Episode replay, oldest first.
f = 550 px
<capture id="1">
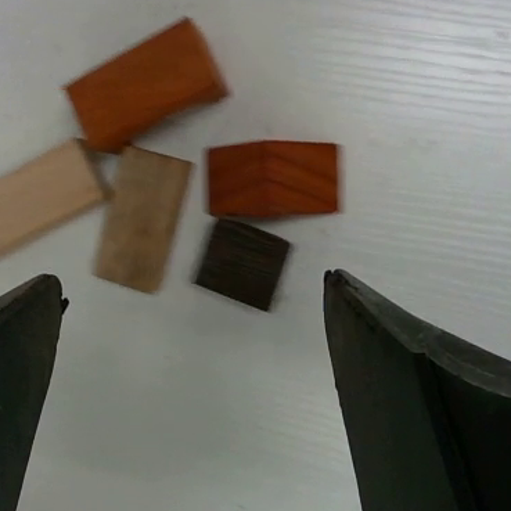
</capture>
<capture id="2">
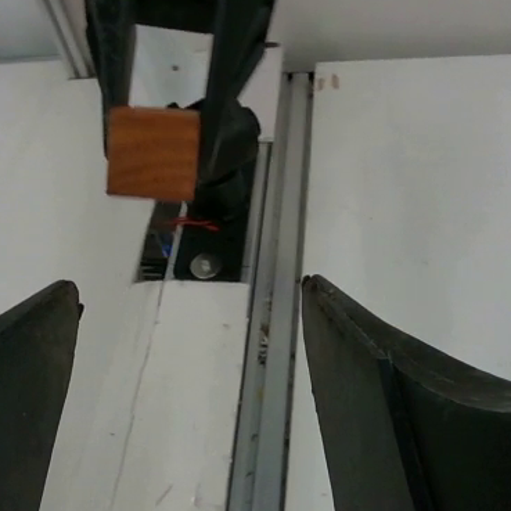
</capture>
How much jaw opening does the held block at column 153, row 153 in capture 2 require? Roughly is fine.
3cm
